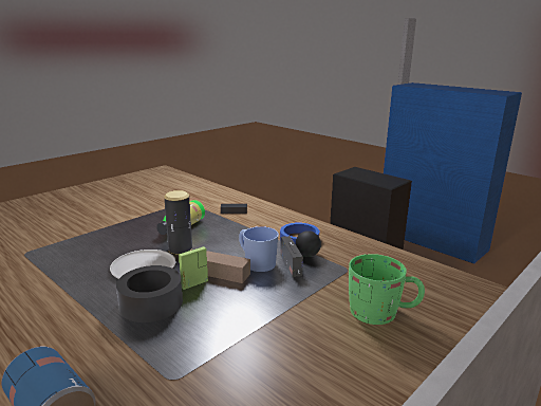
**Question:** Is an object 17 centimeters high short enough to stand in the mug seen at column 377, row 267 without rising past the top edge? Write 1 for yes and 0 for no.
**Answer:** 0

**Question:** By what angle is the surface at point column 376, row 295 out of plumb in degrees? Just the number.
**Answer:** 4

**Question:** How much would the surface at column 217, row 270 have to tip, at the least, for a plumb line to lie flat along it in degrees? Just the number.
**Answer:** 0

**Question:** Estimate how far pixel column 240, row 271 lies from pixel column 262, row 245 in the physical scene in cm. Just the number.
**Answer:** 7

